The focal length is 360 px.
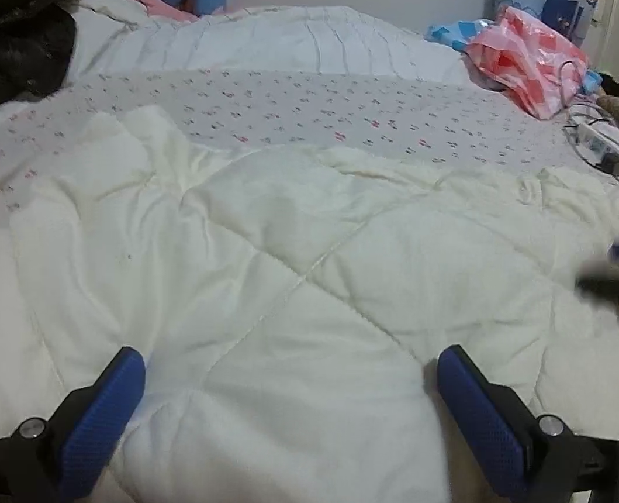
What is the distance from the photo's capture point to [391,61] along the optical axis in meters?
0.643

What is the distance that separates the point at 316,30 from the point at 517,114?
0.461 m

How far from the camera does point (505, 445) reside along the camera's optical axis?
0.068 m

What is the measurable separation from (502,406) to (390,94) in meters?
0.525

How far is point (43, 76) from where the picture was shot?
40.5 centimetres

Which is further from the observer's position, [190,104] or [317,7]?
[317,7]

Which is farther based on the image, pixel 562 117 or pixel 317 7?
pixel 317 7

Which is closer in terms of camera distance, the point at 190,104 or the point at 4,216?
the point at 4,216

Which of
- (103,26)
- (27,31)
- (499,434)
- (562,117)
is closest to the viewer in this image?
(499,434)

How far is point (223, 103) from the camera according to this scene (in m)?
0.420

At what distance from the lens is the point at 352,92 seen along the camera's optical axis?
0.502 meters

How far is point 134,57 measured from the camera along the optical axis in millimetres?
524

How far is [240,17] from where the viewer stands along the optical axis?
71.5cm

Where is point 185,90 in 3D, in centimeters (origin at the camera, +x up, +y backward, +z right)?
(22.4, -44.5, -17.0)

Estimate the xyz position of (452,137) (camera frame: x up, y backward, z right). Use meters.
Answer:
(0.147, -0.424, 0.186)

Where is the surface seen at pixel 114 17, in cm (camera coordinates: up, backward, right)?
(49.9, -56.1, -40.5)

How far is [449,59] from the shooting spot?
0.706 m

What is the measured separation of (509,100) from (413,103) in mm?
339

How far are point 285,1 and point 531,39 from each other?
0.696m

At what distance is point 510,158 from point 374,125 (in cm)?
19.0

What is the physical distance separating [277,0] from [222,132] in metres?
0.757

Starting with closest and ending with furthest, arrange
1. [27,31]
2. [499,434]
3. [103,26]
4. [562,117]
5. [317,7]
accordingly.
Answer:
[499,434] < [27,31] < [103,26] < [562,117] < [317,7]

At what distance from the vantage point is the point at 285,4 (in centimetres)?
85.2
